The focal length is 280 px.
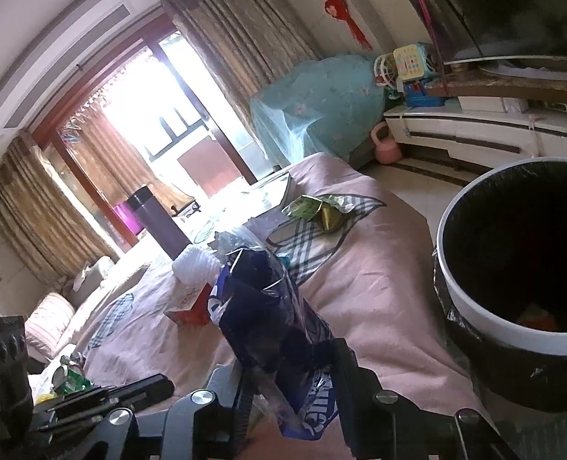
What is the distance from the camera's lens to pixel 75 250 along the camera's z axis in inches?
88.20

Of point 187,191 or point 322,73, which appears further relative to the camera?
point 187,191

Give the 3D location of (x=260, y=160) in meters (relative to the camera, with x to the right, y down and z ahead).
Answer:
(-0.215, -0.671, 2.632)

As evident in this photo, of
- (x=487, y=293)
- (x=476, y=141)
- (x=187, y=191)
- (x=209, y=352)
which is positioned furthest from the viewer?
(x=187, y=191)

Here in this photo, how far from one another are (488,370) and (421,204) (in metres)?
1.178

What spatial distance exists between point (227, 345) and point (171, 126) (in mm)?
4013

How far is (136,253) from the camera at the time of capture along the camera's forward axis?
1.953 m

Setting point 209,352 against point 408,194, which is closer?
point 209,352

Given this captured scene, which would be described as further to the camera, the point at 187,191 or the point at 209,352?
the point at 187,191

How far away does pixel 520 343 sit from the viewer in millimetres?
104

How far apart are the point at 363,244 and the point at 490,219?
13.7cm

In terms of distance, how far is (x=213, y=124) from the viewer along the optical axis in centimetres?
244.7

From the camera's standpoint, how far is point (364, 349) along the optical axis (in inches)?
7.19

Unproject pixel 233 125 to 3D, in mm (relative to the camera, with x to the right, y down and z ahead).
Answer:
(-466, -990, 2476)

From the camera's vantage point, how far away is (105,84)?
2.344 m

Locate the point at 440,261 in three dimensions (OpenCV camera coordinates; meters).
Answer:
(0.114, 0.019, 0.182)

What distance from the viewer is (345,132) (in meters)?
1.589

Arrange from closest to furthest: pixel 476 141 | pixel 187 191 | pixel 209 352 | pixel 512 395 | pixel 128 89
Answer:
1. pixel 512 395
2. pixel 209 352
3. pixel 476 141
4. pixel 128 89
5. pixel 187 191

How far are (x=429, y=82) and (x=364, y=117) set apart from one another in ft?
1.725

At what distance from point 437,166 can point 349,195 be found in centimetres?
122.1

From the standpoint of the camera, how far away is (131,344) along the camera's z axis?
42.9 centimetres

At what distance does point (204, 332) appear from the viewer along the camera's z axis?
329 millimetres

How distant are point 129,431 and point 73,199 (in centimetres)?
290.2
